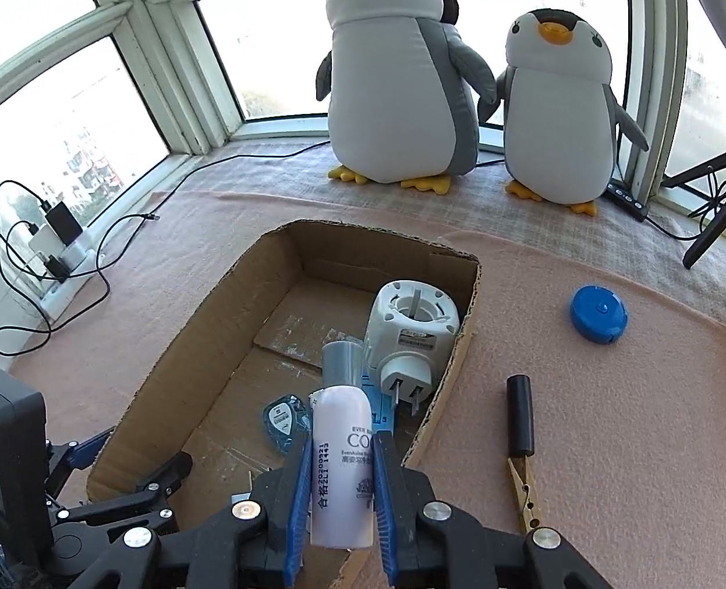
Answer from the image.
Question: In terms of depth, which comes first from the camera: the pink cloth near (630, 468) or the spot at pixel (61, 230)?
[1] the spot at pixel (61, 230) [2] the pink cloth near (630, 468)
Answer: [2] the pink cloth near (630, 468)

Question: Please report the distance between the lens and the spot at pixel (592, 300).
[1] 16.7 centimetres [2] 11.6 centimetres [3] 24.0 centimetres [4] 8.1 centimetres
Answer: [3] 24.0 centimetres

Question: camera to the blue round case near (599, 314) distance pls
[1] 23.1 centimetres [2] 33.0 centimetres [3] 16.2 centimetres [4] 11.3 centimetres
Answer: [1] 23.1 centimetres

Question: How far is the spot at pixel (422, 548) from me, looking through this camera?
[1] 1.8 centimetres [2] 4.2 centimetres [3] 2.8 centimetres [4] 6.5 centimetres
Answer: [4] 6.5 centimetres

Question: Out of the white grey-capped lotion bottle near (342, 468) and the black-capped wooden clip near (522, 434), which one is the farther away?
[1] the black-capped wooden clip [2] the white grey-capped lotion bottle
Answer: [1] the black-capped wooden clip

